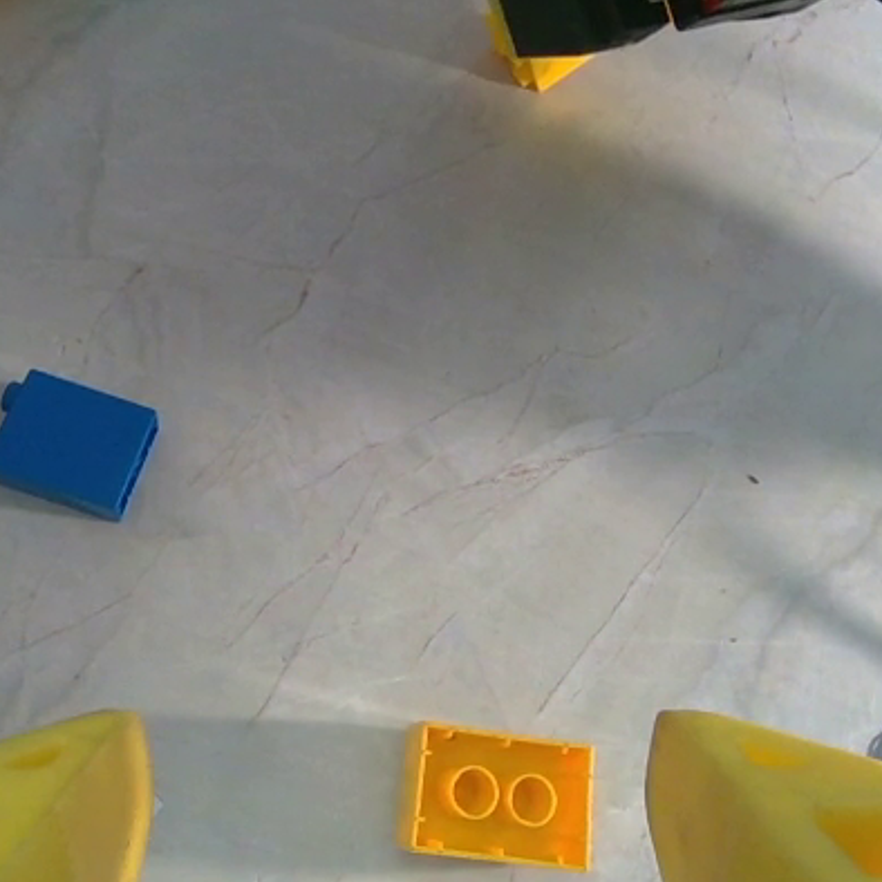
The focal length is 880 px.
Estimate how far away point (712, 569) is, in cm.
29.0
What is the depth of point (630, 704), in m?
0.267
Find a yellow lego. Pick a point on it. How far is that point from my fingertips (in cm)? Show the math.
Where the fingertips would meet: pixel (399, 760), depth ≈ 9.3 cm
Yellow lego: pixel (486, 795), depth ≈ 22.9 cm
Forward = object depth - fingertip depth = 22.9 - 9.3 = 13.6 cm
Right of the fingertips ≈ 2.4 cm
Down from the fingertips ≈ 6.1 cm
Total distance = √(forward² + right² + down²) = √(13.6² + 2.4² + 6.1²) = 15.1 cm
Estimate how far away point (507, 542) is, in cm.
27.8
